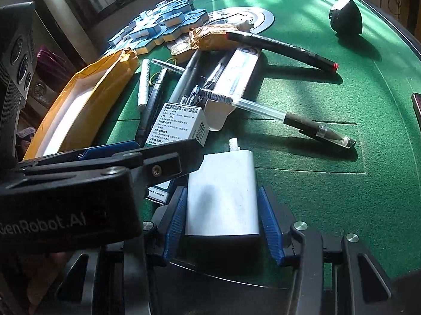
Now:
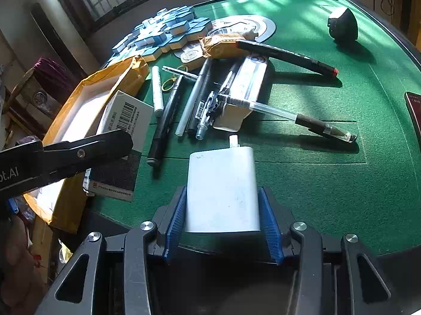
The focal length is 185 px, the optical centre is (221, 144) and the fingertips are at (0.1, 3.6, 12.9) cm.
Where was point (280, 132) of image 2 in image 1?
[267, 133]
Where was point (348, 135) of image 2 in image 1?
[345, 140]
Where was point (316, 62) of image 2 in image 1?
[313, 55]
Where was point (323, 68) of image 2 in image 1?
[321, 62]
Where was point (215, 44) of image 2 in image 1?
[204, 35]
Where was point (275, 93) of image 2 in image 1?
[266, 88]
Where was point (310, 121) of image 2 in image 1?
[300, 121]
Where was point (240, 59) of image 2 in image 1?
[231, 51]
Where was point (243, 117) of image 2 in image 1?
[226, 115]
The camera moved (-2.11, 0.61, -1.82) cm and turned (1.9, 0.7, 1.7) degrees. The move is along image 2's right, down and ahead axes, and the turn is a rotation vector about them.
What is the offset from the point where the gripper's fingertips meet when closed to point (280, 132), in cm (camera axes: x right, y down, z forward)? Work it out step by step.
Same point in image 1: (267, 133)
Lens distortion: too large to triangulate
Depth by eye: about 17.8 cm
Right of the camera: about 6.0 cm
Down from the camera: about -1.2 cm
Offset = (right, down, depth) - fingertips = (6.0, -1.2, 17.8) - (0.1, 3.6, 12.9) = (5.9, -4.8, 4.9) cm
Between the fingers? no
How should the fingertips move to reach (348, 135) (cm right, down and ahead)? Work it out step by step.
Same point in image 1: (345, 140)
Lens distortion: too large to triangulate
Depth by eye: about 14.5 cm
Right of the camera: about 12.1 cm
Down from the camera: about -0.9 cm
Offset = (right, down, depth) - fingertips = (12.1, -0.9, 14.5) - (0.1, 3.6, 12.9) = (12.0, -4.5, 1.6) cm
Between the fingers? no
